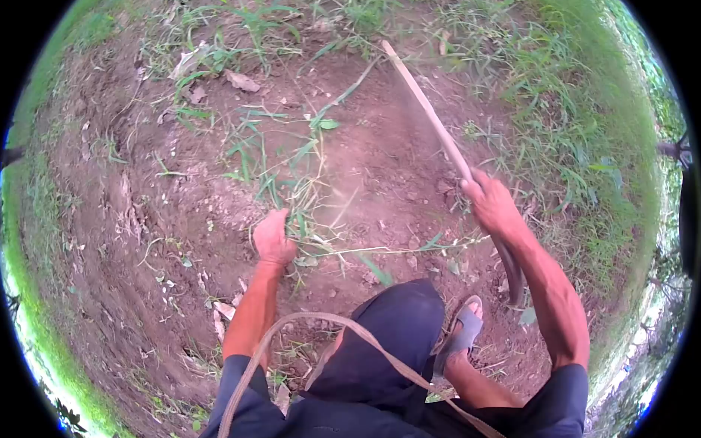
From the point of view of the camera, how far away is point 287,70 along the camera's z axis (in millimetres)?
464

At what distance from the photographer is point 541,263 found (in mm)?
227

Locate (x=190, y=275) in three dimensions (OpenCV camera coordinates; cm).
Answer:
(-48.0, 16.8, 55.4)

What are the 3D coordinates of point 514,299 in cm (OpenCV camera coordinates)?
(28.1, 13.7, 30.4)

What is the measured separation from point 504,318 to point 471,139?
64.3 centimetres

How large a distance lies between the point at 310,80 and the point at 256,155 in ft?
0.728

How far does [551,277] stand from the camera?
0.216m

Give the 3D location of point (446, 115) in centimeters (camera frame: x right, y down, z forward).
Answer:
(24.2, -25.9, 50.0)

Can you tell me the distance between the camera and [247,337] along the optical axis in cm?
30.6

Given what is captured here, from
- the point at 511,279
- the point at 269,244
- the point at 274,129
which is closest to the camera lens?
the point at 511,279

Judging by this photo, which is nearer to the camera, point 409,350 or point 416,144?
point 409,350

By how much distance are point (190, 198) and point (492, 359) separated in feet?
3.612

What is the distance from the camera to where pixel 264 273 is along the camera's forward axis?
43.4cm

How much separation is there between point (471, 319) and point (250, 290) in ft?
1.877

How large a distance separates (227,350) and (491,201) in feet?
1.523

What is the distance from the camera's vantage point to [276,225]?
443 mm

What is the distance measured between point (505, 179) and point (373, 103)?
444mm

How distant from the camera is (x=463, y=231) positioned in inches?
23.11

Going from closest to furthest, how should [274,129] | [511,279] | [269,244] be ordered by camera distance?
[511,279] → [269,244] → [274,129]

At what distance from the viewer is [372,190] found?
0.514 m

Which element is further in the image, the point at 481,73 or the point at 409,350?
the point at 481,73

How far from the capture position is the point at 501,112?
52.7 cm
